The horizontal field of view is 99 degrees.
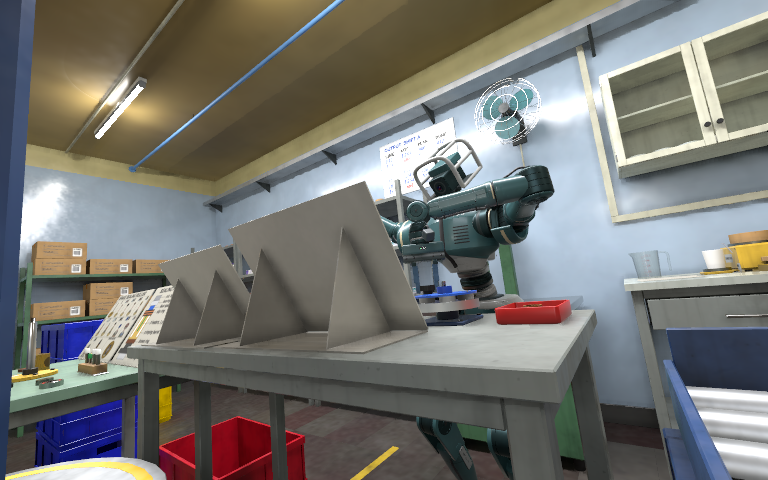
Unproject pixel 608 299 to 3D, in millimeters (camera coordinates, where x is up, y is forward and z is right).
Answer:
(-374, 2062, 1412)

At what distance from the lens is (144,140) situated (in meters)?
3.696

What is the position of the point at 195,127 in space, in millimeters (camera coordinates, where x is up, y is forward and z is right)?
(1214, 3538, -2035)

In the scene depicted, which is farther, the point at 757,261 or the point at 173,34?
the point at 173,34

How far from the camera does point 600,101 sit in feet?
7.057

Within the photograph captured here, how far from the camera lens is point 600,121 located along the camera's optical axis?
2144mm

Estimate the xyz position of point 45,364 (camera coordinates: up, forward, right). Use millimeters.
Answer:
(-451, 1187, -1226)

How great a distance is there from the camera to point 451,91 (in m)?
2.607

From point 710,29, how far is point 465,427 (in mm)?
2650

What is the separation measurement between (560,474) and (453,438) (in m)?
1.004

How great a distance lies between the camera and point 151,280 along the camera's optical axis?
4.225 meters

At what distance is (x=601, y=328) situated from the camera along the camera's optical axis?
81.65 inches

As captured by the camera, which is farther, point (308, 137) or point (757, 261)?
point (308, 137)

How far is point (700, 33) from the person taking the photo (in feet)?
6.173

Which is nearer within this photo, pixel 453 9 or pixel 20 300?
pixel 453 9

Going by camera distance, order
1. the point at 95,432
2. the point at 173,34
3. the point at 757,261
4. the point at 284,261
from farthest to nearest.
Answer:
the point at 173,34 > the point at 95,432 > the point at 757,261 > the point at 284,261

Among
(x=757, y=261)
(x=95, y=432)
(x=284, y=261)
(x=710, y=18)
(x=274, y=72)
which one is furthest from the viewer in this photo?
(x=274, y=72)

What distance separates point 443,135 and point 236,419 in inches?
98.98

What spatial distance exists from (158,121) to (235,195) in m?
1.368

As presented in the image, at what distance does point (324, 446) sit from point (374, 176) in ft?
7.469

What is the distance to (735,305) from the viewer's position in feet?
4.144

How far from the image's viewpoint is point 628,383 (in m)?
1.978

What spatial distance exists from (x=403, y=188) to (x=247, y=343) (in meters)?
2.473
